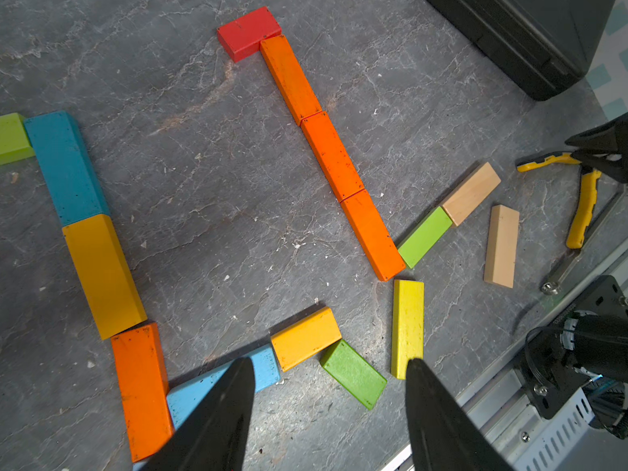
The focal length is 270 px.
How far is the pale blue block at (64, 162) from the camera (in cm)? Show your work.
Physical size ≈ 8.9 cm
Endpoints: (46, 114), (85, 218)
Size in the image = √((85 − 46)² + (218 − 114)²) = 111 px
Depth = focal length × physical size ÷ size in the image = 270 × 8.9 ÷ 111 = 21.6 cm
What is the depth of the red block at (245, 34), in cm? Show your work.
Physical size ≈ 6.3 cm
Endpoints: (223, 46), (276, 20)
Size in the image = √((276 − 223)² + (46 − 20)²) = 59 px
Depth = focal length × physical size ÷ size in the image = 270 × 6.3 ÷ 59 = 28.8 cm
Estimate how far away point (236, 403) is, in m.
0.08
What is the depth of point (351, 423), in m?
0.26
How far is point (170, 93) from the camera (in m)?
0.27
